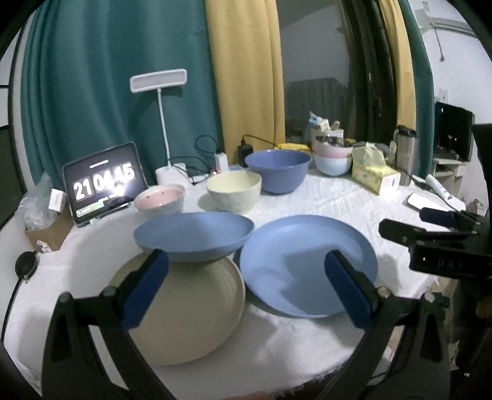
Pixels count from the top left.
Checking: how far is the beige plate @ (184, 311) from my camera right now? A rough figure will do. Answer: 20 centimeters
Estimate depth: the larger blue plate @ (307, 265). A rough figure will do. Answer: 25 centimeters
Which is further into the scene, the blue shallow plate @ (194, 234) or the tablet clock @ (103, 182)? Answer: The tablet clock
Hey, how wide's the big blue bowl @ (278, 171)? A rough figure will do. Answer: 13 centimeters
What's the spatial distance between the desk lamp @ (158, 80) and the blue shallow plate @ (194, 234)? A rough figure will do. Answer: 40 centimeters
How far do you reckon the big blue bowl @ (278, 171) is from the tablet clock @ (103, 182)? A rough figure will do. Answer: 47 centimeters
